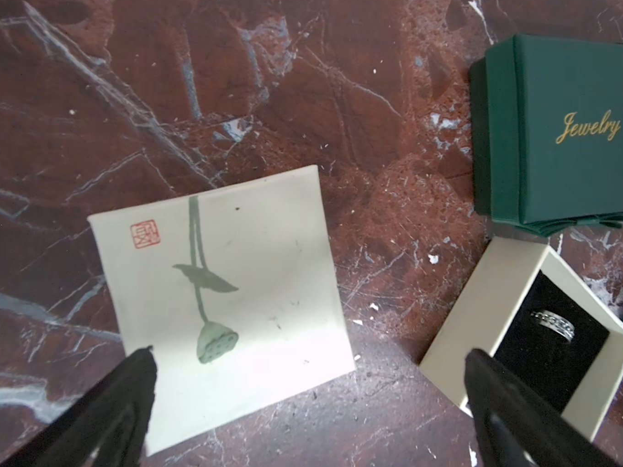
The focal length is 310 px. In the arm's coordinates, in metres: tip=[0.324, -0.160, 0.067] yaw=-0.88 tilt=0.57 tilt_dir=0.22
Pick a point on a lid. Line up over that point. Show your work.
Lid: at (227, 300)
Going straight down, the gripper lands at: (290, 324)
Error right in the picture ≈ -0.026 m
Error up in the picture ≈ 0.011 m
Picture right, in the arm's axes = (cos(yaw), sin(yaw)) = (cos(-0.88), sin(-0.88)) = (0.637, -0.771)
Picture up, in the arm's axes = (-sin(yaw), cos(yaw)) = (0.771, 0.637)
Move = error right · picture right + error up · picture up = -0.026 · (0.637, -0.771) + 0.011 · (0.771, 0.637) = (-0.008, 0.027) m
Goal = tip + move = (0.324, -0.160) + (-0.008, 0.027) = (0.316, -0.133) m
Distance to move = √((-0.008)² + 0.027²) = 0.028 m
Lined up before the move (within 0.02 m)? 0.028 ≥ 0.02, so no
